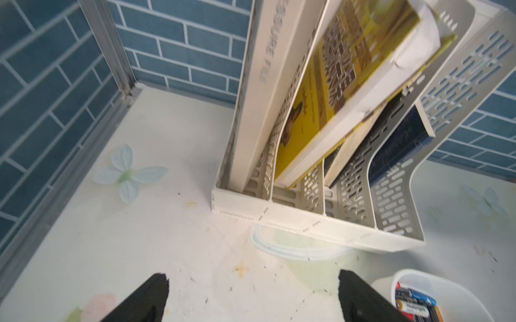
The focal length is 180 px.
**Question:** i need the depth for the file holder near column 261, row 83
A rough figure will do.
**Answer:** 13 cm

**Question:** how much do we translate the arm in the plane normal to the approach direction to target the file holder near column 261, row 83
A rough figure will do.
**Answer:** Right by 1 cm, up by 8 cm

